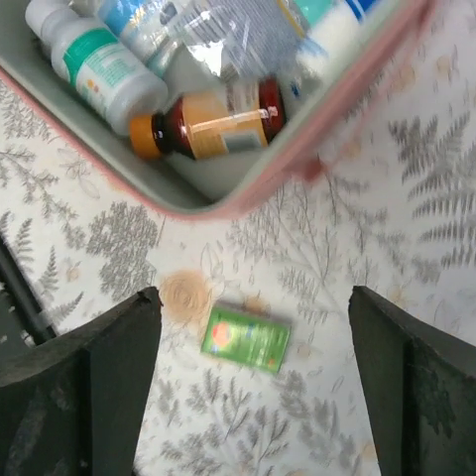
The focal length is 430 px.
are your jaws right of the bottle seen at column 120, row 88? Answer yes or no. yes
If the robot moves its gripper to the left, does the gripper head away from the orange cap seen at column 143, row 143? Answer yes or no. no
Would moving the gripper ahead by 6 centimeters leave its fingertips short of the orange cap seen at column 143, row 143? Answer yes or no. yes
